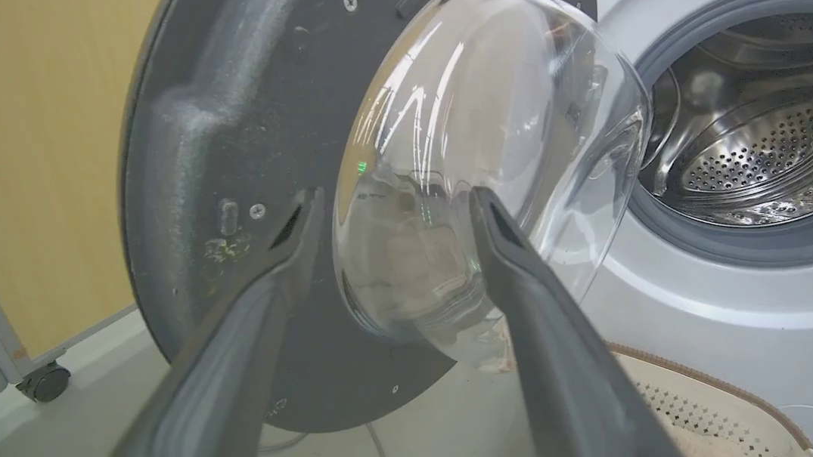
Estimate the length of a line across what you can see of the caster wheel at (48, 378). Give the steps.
True span ≈ 7.2 cm
Opposite edges: (28, 398), (62, 367)
Apparent span = √((62 − 28)² + (398 − 367)²) = 46 px
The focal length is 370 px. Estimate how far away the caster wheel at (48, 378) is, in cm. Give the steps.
Depth = focal length × true span / apparent span = 370 × 7.2 / 46 = 57.9 cm
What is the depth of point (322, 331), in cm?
23.6
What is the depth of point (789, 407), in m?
0.49
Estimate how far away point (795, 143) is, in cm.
67.6
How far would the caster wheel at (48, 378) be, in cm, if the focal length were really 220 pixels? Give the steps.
Depth = focal length × true span / apparent span = 220 × 7.2 / 46 = 34.4 cm
